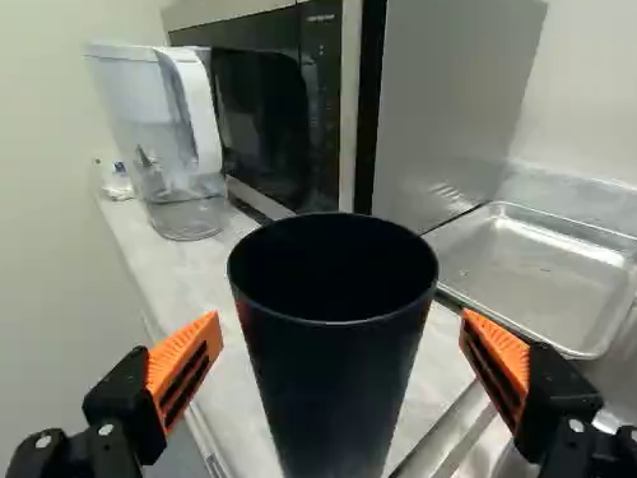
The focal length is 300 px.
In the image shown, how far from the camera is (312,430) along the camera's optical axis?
0.131 m

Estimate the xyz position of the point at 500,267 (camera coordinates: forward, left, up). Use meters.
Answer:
(0.408, -0.254, -0.040)

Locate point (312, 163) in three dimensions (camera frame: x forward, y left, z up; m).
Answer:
(0.364, 0.006, 0.087)

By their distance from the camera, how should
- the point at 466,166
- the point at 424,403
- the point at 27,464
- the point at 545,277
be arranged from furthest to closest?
the point at 466,166
the point at 545,277
the point at 424,403
the point at 27,464

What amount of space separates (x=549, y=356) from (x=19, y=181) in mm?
937

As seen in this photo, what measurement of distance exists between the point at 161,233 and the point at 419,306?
1.688 ft

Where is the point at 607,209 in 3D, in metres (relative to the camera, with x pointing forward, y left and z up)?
(0.449, -0.456, 0.046)

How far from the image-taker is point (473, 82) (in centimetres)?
37.5

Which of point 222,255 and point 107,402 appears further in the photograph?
point 222,255

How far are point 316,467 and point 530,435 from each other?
3.95 inches

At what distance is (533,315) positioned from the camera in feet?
1.038

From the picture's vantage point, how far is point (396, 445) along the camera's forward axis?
0.721 ft

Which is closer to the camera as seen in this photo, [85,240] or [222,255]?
[222,255]

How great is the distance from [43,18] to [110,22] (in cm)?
11.0

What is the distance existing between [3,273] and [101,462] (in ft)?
2.974

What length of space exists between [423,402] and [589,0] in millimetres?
604

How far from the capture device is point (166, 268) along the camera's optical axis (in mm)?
454

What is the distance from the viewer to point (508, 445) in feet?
0.705

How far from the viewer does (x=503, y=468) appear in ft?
0.670

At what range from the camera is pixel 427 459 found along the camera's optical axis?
20.9 centimetres

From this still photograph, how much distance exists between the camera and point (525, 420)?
0.356 ft

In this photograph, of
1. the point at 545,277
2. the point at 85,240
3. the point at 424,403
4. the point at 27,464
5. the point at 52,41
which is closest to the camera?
the point at 27,464

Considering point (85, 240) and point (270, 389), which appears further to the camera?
point (85, 240)
